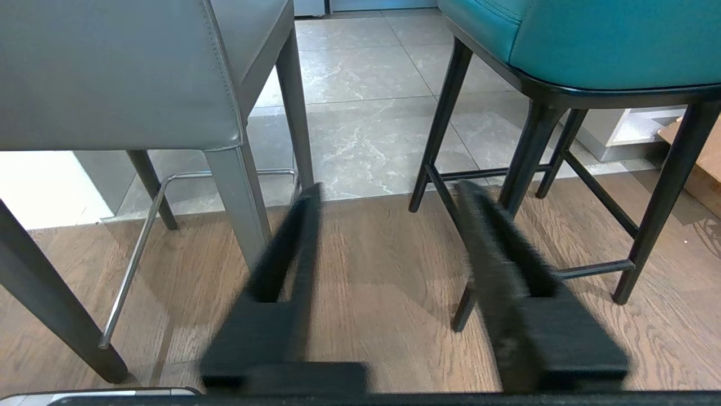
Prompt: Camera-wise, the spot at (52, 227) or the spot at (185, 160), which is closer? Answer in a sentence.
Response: In this photo, of the spot at (52, 227) and the spot at (185, 160), the one closer to the camera is the spot at (52, 227).

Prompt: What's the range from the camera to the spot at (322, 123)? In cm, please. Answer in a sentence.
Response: Looking through the camera, the spot at (322, 123) is about 143.4 cm away.

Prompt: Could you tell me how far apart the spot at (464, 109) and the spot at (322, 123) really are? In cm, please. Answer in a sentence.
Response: Taking depth into account, the spot at (464, 109) and the spot at (322, 123) are 59.3 cm apart.

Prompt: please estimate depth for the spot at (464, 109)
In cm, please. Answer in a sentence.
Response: The z-distance from the camera to the spot at (464, 109) is 151.6 cm.

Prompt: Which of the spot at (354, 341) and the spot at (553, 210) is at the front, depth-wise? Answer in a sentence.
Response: Comparing the spot at (354, 341) with the spot at (553, 210), the nearer to the camera is the spot at (354, 341).

